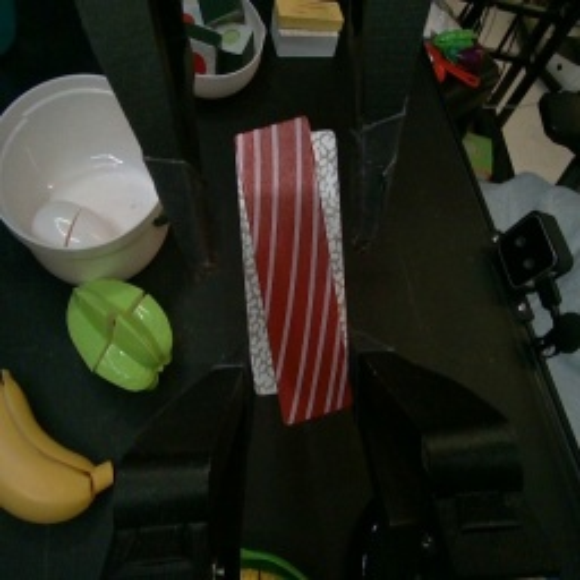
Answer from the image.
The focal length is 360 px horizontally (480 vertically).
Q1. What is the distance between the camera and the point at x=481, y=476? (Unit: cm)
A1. Its depth is about 7.2 centimetres.

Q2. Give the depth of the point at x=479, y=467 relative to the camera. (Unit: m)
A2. It's about 0.072 metres away.

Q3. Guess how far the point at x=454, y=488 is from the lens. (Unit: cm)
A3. I'd estimate 7.2 centimetres.

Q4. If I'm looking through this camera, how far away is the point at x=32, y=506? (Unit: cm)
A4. It's roughly 17.6 centimetres from the lens.

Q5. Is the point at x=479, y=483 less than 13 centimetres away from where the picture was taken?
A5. Yes

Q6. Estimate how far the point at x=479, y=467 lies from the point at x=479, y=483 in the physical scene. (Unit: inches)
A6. roughly 0.1 inches

